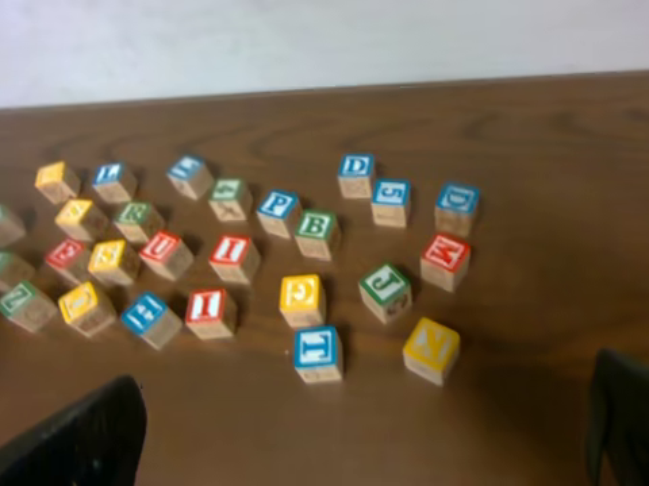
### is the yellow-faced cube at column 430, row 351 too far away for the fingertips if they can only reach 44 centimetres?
no

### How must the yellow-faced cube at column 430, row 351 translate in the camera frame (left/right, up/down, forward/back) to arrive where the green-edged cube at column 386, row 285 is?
2.8 centimetres to the left / 4.2 centimetres up / 3.5 centimetres forward

